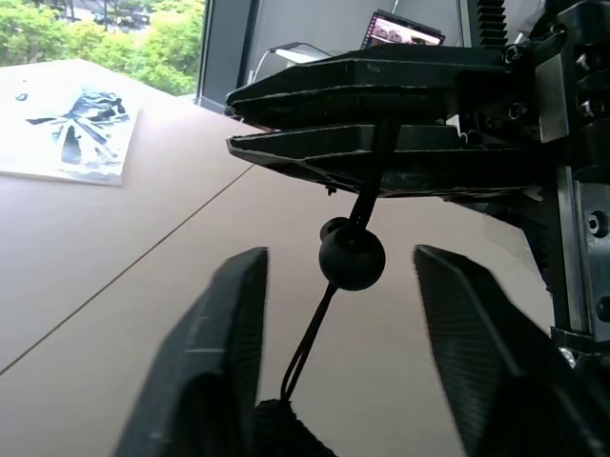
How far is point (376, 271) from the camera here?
0.11m

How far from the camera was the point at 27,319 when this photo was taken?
236 millimetres

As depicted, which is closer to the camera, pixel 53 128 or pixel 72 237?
pixel 72 237

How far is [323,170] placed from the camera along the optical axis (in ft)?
0.33

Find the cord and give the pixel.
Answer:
(367,204)

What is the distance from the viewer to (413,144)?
0.312 feet

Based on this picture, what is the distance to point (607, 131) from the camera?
0.09 metres

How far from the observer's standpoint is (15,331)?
228 millimetres

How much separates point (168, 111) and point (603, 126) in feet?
1.86

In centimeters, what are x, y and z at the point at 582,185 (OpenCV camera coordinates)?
(7.1, -1.2, 9.5)

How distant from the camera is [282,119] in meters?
0.10

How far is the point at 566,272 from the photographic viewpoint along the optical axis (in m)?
0.10

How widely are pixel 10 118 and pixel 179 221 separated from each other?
0.25m

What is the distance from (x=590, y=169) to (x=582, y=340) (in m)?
0.04

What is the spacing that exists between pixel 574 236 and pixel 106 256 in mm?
305

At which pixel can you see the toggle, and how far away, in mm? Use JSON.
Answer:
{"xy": [352, 255], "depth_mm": 105}

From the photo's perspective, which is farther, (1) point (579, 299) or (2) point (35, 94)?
(2) point (35, 94)

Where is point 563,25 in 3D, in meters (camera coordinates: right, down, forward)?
(0.065, -0.052, 0.092)
